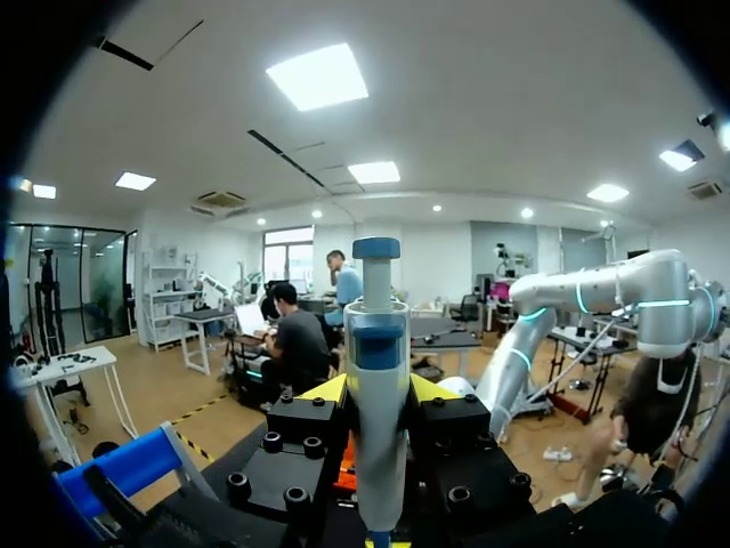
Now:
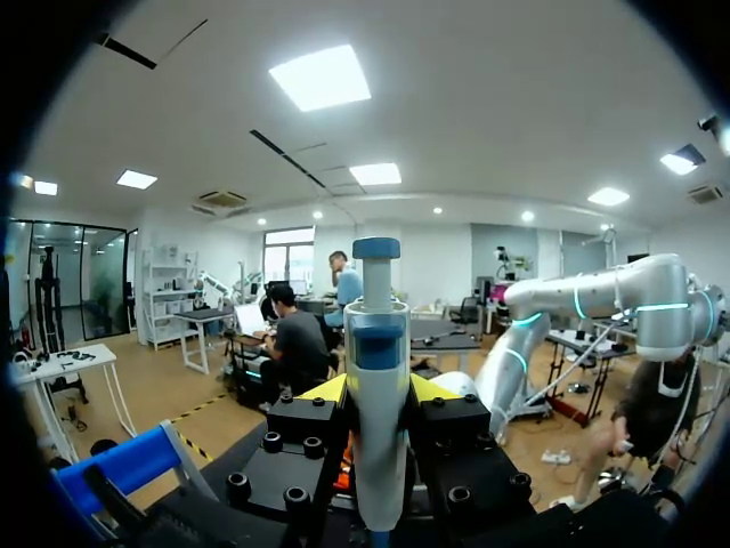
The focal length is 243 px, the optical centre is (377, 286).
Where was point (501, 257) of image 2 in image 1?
[501, 254]
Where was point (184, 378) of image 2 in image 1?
[185, 379]
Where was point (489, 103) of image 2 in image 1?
[488, 100]
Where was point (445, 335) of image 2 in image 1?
[445, 332]
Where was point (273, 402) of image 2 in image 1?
[273, 402]
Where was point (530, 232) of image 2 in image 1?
[530, 229]
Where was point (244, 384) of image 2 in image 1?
[245, 384]
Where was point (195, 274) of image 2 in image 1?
[195, 275]
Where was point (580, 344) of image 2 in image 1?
[580, 340]
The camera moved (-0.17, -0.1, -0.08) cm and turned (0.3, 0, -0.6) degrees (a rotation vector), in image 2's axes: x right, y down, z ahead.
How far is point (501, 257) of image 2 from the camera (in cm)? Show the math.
Same point in image 1: (501, 254)
Lens distortion: too large to triangulate
Estimated depth ≈ 203.6 cm
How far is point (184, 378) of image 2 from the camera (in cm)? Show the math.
Same point in image 1: (185, 379)
Lens distortion: too large to triangulate
Estimated depth ≈ 212.6 cm
